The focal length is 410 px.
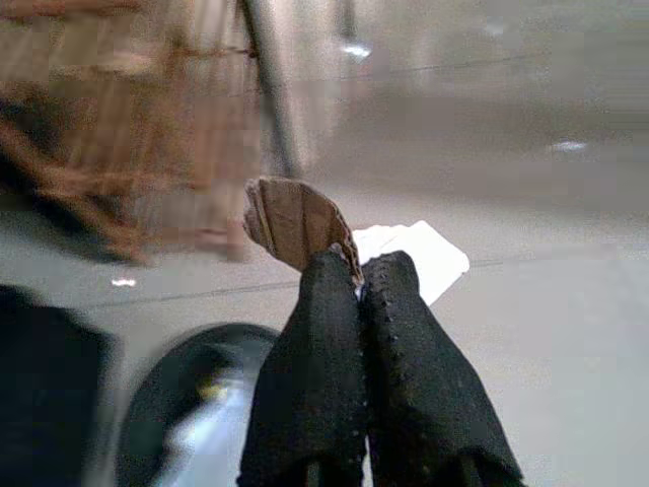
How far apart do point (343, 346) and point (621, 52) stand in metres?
1.204

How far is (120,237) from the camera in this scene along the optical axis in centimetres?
70.4

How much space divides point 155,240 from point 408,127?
0.583m

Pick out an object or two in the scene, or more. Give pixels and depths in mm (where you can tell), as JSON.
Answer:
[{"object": "white sheet", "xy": [416, 259]}, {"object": "bin", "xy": [137, 431], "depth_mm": 453}]

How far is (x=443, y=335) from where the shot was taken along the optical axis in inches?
2.68

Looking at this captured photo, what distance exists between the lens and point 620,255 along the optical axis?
0.734 m

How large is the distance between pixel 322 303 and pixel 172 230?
2.633ft

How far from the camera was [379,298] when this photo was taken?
73mm

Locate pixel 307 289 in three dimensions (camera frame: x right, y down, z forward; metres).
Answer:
(-0.003, 0.009, 0.075)

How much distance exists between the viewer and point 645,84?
895mm

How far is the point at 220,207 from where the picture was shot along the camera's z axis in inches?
24.82

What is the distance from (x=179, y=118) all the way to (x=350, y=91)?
0.572 meters

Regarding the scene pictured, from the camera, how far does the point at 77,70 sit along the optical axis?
404mm

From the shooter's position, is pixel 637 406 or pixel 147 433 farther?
pixel 637 406

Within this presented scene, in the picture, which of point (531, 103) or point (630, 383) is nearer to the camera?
point (630, 383)

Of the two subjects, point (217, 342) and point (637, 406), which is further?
point (637, 406)

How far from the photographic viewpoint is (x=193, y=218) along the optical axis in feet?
2.703

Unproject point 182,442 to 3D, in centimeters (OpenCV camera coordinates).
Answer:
(-18.0, 25.5, 51.2)
